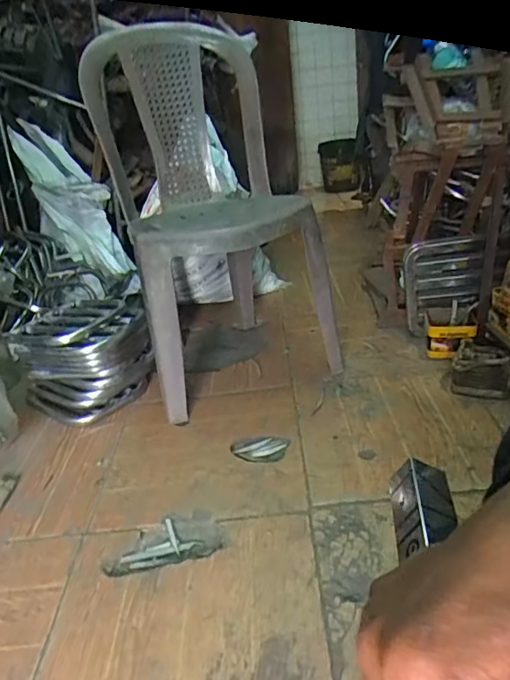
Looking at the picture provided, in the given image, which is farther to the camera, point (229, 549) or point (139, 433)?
point (139, 433)

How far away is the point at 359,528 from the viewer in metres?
0.872

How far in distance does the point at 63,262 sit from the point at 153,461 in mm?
1167

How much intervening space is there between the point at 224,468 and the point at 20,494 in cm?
42.0

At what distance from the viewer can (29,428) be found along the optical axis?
1263 mm

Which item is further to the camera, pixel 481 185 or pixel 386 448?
pixel 481 185

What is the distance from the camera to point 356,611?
73.5 cm

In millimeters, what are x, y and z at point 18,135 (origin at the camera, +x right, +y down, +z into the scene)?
(-931, -807, 2019)

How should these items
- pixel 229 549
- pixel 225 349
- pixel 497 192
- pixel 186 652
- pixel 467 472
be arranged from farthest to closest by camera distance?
pixel 225 349 > pixel 497 192 > pixel 467 472 > pixel 229 549 > pixel 186 652

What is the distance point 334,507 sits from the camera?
91.8 centimetres

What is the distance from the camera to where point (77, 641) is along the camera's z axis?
2.429 feet

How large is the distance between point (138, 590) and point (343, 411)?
22.96 inches

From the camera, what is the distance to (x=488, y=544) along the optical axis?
0.181 metres

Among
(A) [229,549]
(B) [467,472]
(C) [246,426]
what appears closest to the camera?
(A) [229,549]

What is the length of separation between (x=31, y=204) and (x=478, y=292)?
1.663 meters

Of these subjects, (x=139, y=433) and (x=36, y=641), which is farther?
(x=139, y=433)

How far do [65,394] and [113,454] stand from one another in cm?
25.4

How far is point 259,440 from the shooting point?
1.116 m

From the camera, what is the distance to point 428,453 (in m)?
1.025

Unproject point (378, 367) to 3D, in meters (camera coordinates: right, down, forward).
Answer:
(0.322, 0.072, 1.335)

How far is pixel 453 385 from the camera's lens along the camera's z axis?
1178 millimetres

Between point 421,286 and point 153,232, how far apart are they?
2.384 ft

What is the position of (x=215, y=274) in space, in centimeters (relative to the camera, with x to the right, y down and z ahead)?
(-12.8, -21.3, 165.2)
